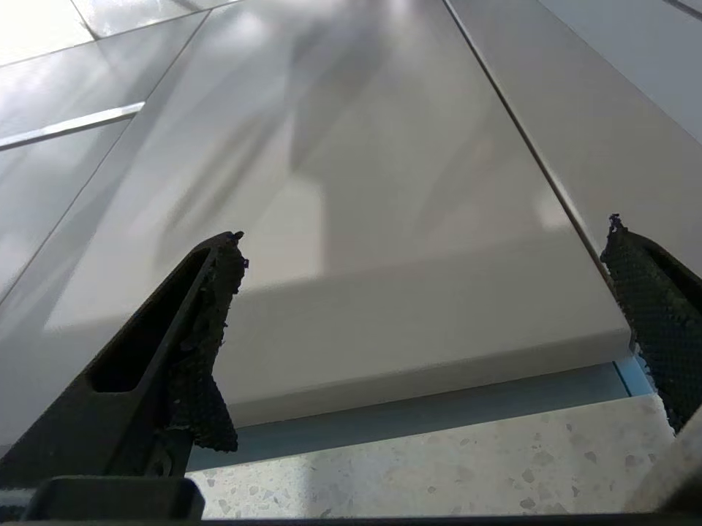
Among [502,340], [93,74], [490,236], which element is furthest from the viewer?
[93,74]

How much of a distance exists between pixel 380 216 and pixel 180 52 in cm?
42.2

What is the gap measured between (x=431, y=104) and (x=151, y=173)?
0.20 m

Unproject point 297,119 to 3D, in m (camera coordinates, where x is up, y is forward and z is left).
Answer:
(0.104, 0.346, 0.038)

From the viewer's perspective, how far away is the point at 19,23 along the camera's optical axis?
2.322 ft

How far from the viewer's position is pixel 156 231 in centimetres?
28.2

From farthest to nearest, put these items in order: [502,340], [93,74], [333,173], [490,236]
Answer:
1. [93,74]
2. [333,173]
3. [490,236]
4. [502,340]

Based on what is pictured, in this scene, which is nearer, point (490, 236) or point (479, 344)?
point (479, 344)

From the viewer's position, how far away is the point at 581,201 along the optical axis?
8.48 inches

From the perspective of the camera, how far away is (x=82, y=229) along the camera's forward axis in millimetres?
305

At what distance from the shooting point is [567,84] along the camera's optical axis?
29.7cm

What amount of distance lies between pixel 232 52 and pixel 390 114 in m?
0.25

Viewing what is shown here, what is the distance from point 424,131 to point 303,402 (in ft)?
0.62

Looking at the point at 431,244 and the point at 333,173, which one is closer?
the point at 431,244

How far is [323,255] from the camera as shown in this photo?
23.0cm

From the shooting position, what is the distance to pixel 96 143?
40.1 centimetres

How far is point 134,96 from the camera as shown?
0.47 metres

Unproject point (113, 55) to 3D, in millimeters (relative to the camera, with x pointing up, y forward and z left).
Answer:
(256, 601, 292)

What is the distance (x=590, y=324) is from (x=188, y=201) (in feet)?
0.78

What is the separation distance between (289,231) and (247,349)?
0.07 m

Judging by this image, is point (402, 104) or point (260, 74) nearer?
point (402, 104)

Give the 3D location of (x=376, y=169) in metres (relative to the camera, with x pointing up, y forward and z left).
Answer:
(0.054, 0.274, -0.015)

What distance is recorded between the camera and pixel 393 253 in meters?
0.22
